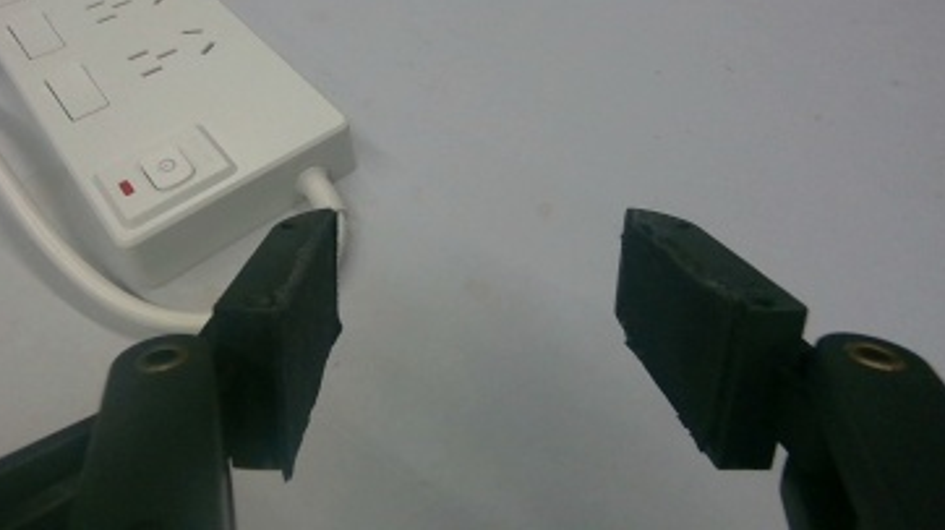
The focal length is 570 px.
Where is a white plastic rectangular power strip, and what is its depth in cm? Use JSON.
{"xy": [184, 118], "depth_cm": 20.0}
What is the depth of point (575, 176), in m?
0.220
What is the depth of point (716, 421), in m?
0.074
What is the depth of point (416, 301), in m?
0.186
